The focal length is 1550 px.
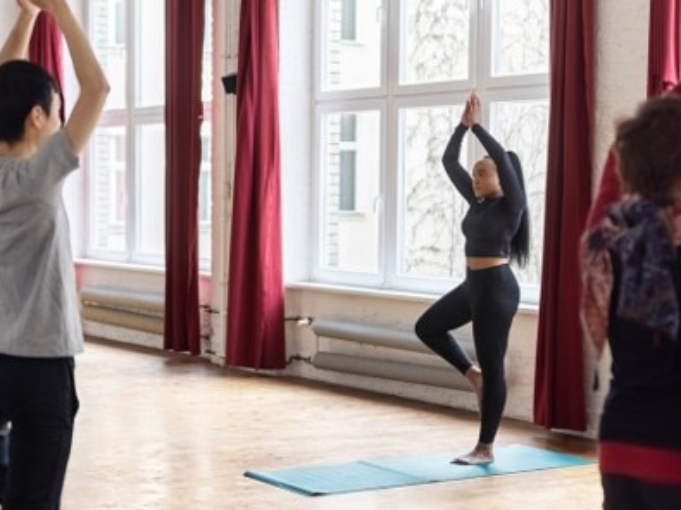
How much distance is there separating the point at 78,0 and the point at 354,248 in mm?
4227

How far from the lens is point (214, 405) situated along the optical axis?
8180mm

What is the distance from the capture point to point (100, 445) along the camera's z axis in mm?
6884

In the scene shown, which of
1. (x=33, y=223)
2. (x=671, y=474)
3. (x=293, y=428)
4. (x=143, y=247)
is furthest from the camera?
(x=143, y=247)

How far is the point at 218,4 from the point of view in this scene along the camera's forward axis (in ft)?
32.7

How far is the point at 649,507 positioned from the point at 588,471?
397 cm

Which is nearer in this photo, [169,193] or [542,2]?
[542,2]

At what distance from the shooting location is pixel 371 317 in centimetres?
884

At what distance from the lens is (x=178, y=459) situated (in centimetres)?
656

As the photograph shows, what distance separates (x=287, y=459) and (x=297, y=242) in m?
3.20

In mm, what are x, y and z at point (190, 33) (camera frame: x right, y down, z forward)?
(-993, -1462, 10285)

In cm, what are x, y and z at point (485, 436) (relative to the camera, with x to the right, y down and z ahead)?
(61, 77, 655)

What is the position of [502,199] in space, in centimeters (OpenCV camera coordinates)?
(65, -23, 637)

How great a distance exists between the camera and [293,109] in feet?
31.4

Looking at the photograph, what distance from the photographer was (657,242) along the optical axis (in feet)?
7.93

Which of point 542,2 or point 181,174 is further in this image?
point 181,174

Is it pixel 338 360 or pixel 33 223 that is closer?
pixel 33 223

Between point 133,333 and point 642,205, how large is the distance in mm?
8991

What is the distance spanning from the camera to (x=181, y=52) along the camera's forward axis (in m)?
10.4

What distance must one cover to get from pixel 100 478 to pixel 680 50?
3.08 m

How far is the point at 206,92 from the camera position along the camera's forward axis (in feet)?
34.7

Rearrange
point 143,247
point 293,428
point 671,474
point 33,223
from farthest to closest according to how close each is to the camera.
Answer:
point 143,247, point 293,428, point 33,223, point 671,474

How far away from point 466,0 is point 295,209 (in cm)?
183
